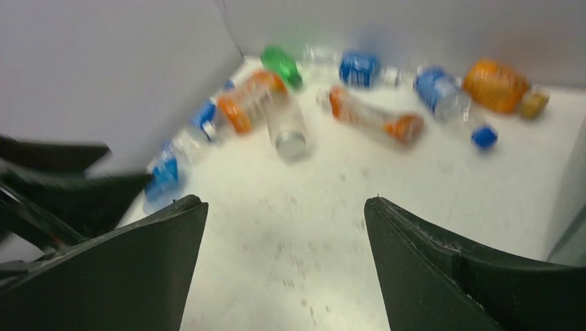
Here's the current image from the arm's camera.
Q: Relative to the gripper, is the orange-labelled bottle near <399, 125> on the left? Write 1 for yes and 0 for no.
A: 0
Q: In this picture, how far from the camera is the orange-labelled bottle near <399, 125>, in mm?
A: It's about 474 mm away.
